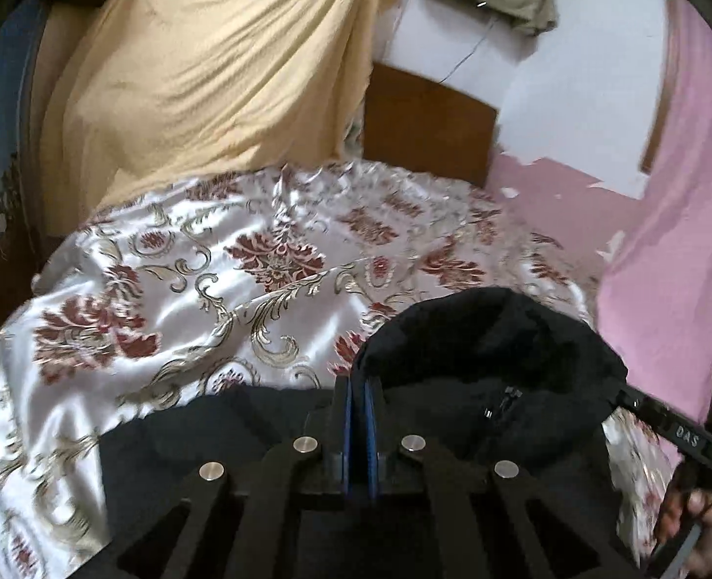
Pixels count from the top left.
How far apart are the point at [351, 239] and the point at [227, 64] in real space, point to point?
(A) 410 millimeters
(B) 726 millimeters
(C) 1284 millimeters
(B)
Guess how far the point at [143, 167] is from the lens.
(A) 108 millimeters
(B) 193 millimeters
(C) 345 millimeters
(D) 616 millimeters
(D)
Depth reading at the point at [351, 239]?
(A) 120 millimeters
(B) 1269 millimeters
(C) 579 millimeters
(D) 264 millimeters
(C)
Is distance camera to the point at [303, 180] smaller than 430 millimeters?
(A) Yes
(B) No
(B)
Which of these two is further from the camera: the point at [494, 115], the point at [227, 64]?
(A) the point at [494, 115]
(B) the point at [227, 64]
(A)
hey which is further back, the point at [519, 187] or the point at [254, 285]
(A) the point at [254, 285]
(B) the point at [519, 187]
(B)
